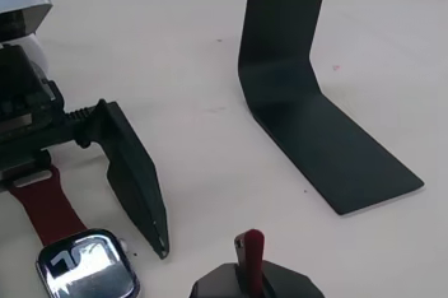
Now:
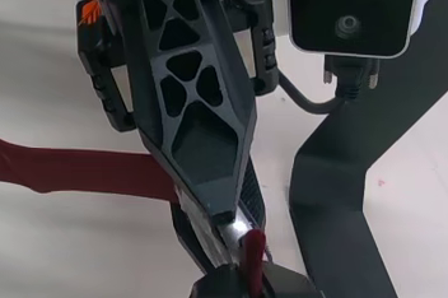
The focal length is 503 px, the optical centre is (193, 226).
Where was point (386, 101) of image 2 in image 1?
out of view
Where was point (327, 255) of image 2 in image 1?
[301, 137]
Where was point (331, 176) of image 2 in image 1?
[279, 74]
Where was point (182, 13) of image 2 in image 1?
moved
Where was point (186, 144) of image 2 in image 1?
moved
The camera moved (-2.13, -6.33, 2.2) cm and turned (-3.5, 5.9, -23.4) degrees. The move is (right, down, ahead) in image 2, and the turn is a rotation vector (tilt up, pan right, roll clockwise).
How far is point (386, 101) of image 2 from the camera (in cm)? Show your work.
Same point in image 1: out of view, so can't triangulate
Depth ≈ 25.2 cm
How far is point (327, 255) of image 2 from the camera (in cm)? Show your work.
Same point in image 1: (301, 137)
Lens distortion: small
Corrected for the turn = (301, 137) rotated by (3.5, -5.9, 23.4) degrees = (282, 148)
Disparity in y = 148 - 255 = -107 px
Pixels from centre = 148 - 226 = -78 px
Depth = (focal length * move down - pixels from centre * move ahead) / disparity = (503 * (-6.33) - (-78) * 2.2) / (-107) = (-3183.99 - (-171.6)) / (-107) = -3012.39 / (-107) = 28.2 cm
